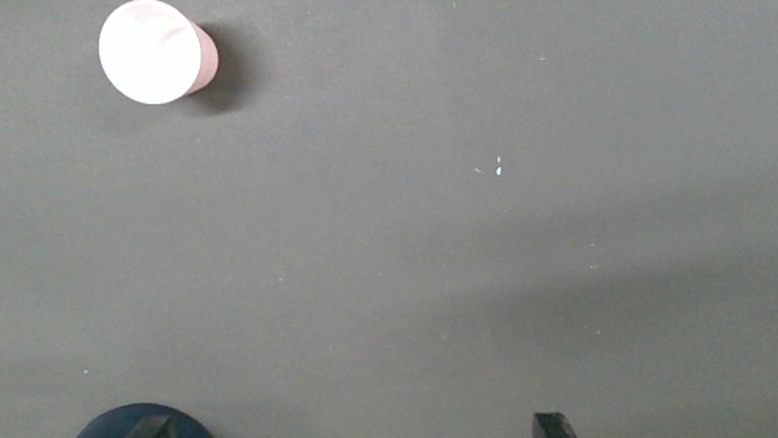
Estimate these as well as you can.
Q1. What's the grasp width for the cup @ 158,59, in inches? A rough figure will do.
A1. Probably around 3 inches.

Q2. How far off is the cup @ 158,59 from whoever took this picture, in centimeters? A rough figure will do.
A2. I'd say 48 centimeters.

